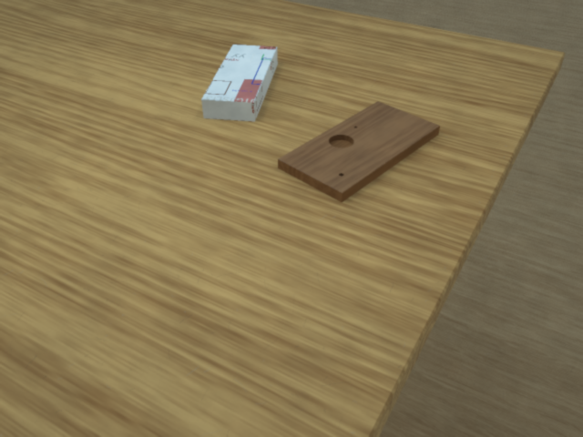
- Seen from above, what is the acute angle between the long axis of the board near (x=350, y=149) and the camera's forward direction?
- About 44°.
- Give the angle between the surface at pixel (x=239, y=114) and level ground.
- About 90°.
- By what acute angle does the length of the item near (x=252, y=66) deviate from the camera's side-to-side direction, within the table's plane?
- About 82°.
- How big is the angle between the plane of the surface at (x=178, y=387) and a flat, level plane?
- About 0°.
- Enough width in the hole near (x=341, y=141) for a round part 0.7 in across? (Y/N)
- Y.
